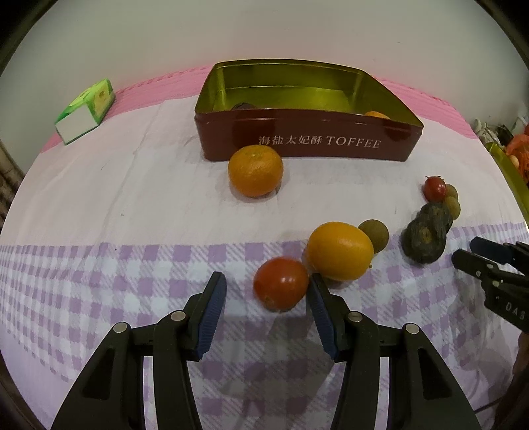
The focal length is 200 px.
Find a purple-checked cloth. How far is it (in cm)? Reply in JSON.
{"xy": [99, 281], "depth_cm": 11.4}
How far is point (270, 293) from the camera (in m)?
0.10
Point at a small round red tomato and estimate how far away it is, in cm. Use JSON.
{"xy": [281, 284], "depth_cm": 9.7}
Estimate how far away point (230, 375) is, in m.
0.09
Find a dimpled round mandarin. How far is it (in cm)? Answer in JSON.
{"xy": [256, 170], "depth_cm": 13.4}
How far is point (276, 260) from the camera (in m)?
0.11
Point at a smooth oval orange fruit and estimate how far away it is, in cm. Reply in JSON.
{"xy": [341, 255], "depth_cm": 10.2}
